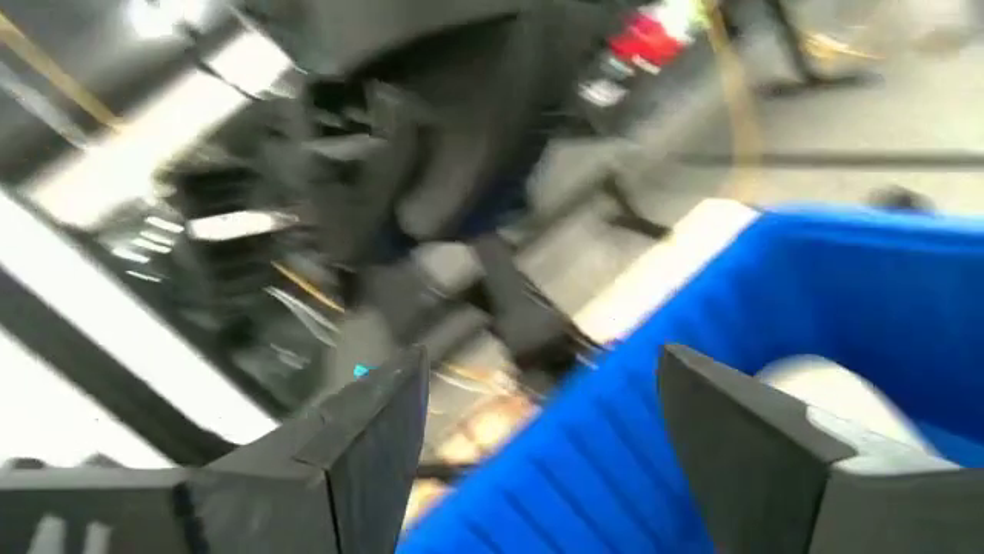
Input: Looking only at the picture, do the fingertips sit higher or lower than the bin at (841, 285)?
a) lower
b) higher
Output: a
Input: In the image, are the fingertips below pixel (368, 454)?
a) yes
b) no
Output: b
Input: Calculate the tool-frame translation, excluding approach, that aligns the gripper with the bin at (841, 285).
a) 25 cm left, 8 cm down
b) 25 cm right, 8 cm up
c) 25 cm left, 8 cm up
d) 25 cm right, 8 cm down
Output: d
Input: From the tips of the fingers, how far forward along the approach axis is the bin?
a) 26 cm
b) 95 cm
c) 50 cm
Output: a
